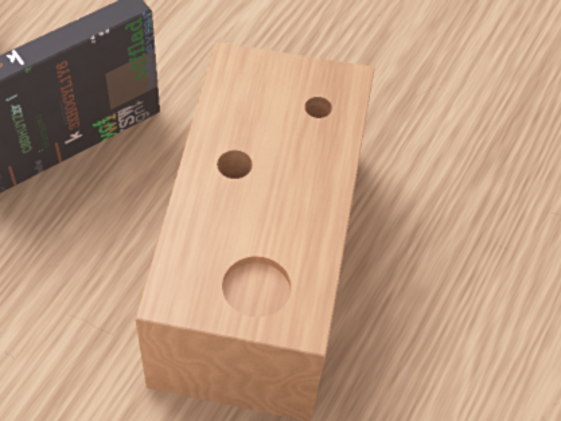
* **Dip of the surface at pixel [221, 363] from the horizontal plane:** 90 deg
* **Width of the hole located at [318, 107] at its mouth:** 0.01 m
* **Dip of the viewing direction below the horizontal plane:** 57 deg
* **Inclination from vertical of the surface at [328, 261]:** 90 deg
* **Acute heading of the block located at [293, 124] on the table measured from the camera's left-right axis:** 80 deg
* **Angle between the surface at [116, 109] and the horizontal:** 90 deg
